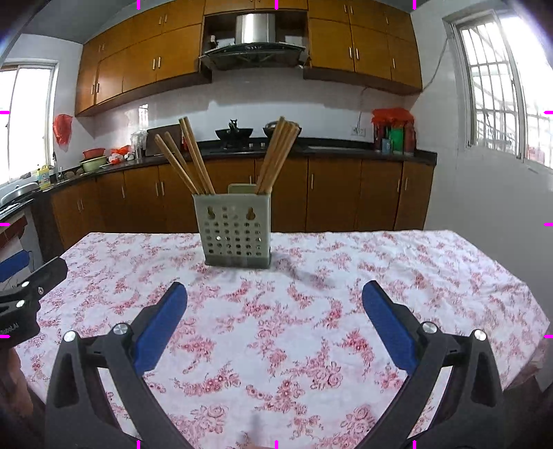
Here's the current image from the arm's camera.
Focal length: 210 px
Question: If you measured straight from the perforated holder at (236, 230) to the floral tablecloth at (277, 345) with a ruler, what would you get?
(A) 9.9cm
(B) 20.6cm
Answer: B

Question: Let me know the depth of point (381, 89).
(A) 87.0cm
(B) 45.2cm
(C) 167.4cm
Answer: C

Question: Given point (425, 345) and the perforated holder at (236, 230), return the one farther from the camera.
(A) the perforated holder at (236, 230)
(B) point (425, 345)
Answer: A

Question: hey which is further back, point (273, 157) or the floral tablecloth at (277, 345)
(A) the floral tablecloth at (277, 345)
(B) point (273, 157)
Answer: B

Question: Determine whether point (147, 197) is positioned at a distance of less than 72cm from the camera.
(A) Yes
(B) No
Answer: B

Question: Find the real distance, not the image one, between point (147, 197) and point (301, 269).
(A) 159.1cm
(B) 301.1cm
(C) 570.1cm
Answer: A

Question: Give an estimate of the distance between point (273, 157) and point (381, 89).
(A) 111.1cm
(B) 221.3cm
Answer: B

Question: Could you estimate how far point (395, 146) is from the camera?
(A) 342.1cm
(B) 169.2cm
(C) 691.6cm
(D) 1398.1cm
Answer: B

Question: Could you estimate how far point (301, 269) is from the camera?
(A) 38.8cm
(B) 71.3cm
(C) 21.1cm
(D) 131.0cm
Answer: A

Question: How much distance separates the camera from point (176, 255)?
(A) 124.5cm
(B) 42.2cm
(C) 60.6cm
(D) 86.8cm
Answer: B

